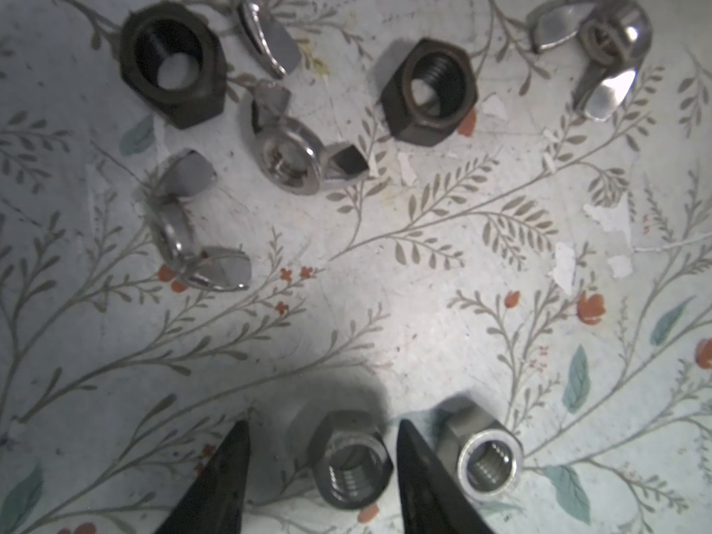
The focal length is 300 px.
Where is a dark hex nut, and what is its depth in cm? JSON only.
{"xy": [163, 30], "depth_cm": 7.6}
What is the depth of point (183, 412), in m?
0.09
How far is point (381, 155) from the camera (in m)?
0.10
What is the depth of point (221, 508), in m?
0.07
